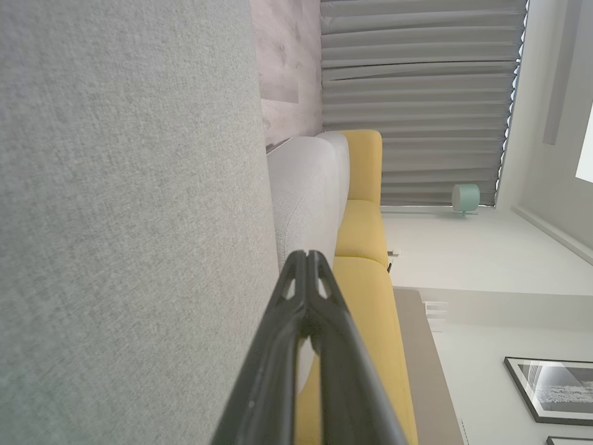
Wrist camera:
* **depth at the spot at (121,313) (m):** 0.13
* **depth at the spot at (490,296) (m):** 1.87
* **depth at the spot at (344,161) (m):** 2.30
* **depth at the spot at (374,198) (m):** 2.83
